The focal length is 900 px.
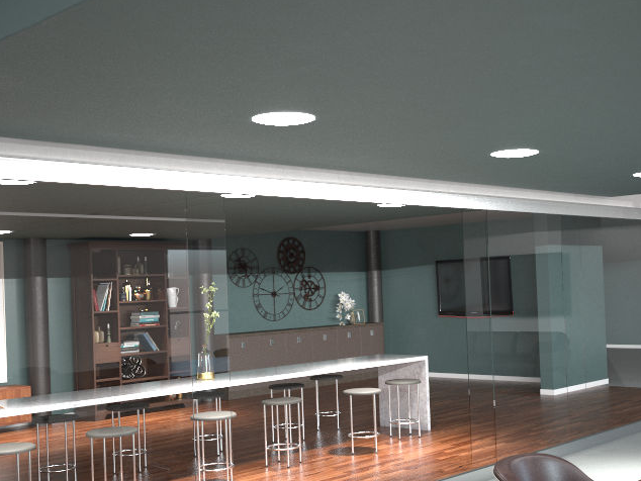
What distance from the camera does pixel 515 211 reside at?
6.52 meters

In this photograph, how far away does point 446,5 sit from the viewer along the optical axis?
2145 mm

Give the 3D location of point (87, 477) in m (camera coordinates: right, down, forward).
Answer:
(-1.04, 1.06, 4.05)

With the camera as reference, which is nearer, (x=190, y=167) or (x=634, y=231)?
(x=190, y=167)

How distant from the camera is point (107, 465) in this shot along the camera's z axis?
412cm

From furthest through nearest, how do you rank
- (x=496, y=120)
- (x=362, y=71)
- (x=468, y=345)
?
(x=468, y=345)
(x=496, y=120)
(x=362, y=71)

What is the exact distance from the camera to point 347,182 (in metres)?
5.19

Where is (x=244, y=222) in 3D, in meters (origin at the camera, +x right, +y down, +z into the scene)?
(-0.73, -0.17, 8.79)

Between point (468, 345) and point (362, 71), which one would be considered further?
point (468, 345)

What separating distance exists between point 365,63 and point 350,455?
16.8 feet

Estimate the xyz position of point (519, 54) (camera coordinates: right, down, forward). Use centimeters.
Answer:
(58, -55, 261)

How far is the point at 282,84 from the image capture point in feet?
9.63

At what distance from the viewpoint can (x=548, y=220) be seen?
6.83 metres

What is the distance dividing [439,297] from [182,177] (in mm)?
8825

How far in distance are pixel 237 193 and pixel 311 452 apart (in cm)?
344

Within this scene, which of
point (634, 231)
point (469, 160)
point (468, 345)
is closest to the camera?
point (469, 160)

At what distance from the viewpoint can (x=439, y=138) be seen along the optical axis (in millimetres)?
4098

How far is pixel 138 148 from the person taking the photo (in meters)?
4.13

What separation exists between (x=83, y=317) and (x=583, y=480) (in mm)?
2290

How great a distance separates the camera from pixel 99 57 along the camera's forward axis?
2.56 metres

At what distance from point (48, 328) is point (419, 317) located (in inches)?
383

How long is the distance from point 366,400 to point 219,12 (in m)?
8.91

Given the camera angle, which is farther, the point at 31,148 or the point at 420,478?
the point at 420,478
